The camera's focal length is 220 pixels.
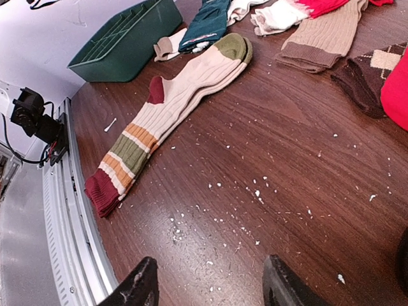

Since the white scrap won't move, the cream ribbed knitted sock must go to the left in the image to meet it.
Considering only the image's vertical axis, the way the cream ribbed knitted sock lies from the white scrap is up.
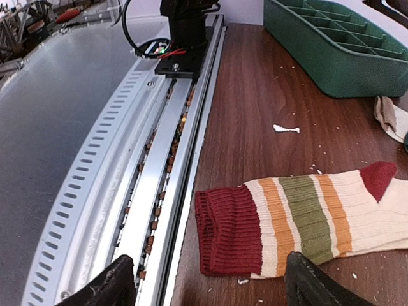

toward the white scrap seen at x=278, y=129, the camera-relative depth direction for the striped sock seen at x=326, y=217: farther
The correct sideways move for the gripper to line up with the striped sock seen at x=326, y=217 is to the right.
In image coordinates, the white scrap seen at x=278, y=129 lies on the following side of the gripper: right.
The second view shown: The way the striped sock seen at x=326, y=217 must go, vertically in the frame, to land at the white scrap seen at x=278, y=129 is up.
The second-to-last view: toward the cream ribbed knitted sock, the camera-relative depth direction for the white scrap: closer
